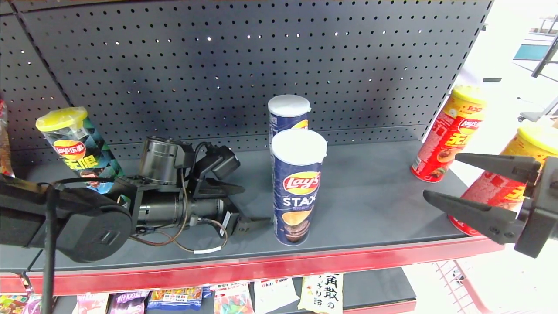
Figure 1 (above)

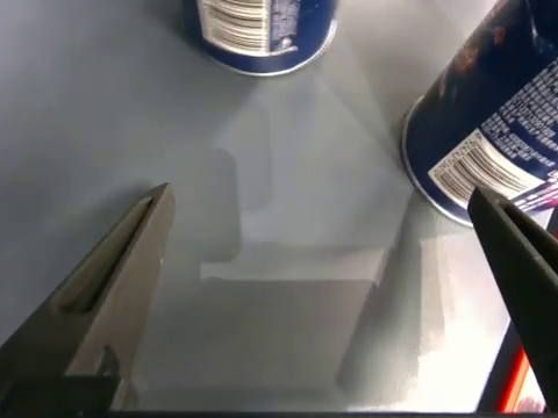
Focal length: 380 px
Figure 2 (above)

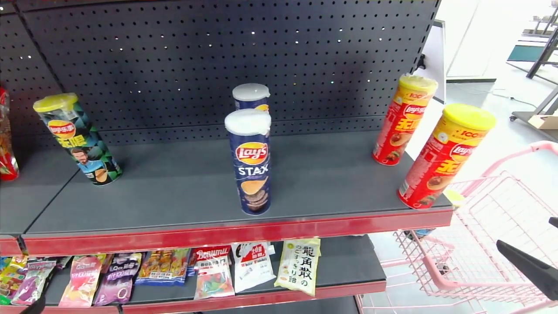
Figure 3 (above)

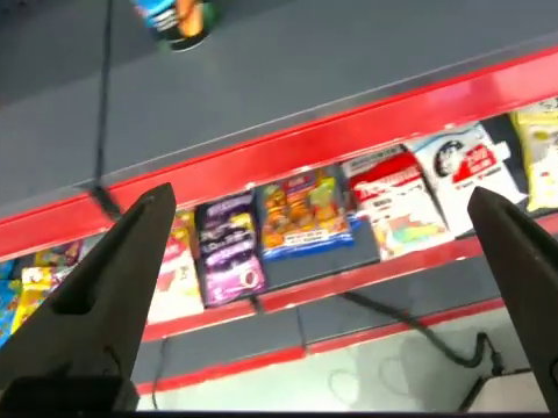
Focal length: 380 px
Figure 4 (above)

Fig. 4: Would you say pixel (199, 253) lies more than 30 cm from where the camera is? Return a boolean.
true

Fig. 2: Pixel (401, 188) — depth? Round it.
The depth is 15 cm.

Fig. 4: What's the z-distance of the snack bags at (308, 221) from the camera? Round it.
68 cm from the camera.

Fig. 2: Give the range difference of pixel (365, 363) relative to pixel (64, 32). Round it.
Close to -4 cm.

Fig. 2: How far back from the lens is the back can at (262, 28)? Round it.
Roughly 14 cm.

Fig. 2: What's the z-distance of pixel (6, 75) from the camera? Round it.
It's about 16 cm away.

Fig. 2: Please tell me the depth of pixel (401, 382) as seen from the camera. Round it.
It's about 13 cm away.

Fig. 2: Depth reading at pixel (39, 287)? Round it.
14 cm.

